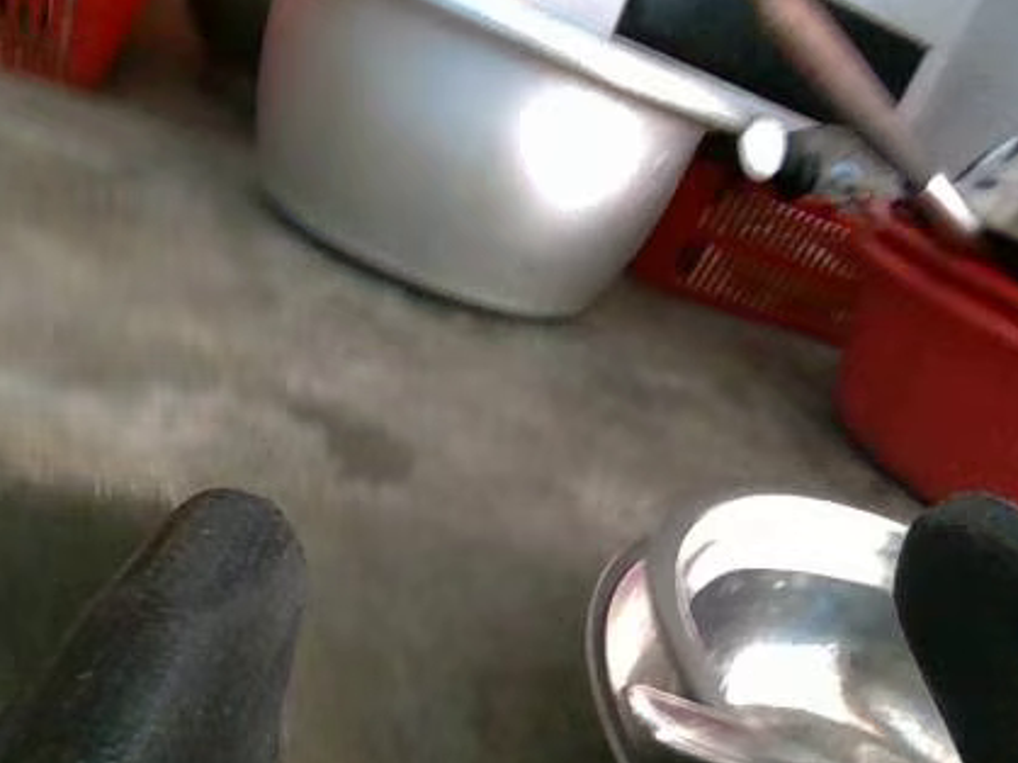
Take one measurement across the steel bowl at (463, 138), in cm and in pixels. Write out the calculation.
Actual span ≈ 12.5 cm
Edge pixels: (401, 279), (523, 3)
Span in the image = √((523 − 401)² + (279 − 3)²) = 302 px
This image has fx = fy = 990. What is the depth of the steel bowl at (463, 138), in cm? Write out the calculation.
Distance = focal length × actual span / span in the image = 990 × 12.5 / 302 = 41.0 cm
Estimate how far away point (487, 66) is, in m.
0.37
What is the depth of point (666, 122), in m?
0.40
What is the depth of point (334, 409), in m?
0.31
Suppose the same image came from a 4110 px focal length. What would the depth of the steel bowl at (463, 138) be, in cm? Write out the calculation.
Distance = focal length × actual span / span in the image = 4110 × 12.5 / 302 = 170.1 cm
